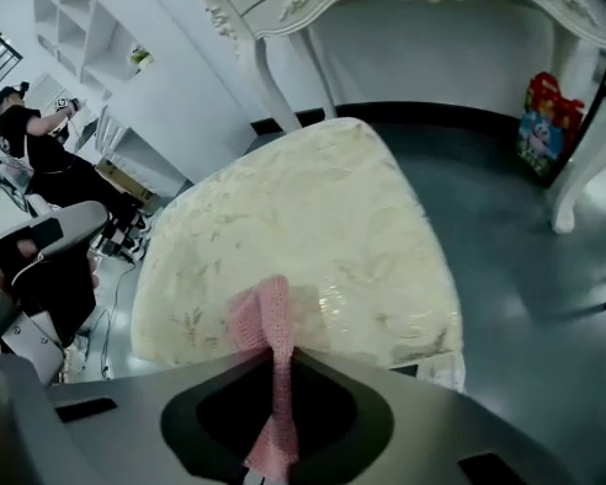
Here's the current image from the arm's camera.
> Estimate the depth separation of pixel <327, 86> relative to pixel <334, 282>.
598 millimeters
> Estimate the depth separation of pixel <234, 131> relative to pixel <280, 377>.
968 millimeters
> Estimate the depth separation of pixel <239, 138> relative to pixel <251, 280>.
974 millimeters
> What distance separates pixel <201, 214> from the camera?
191 millimeters
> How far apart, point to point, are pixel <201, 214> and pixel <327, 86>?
867 millimeters
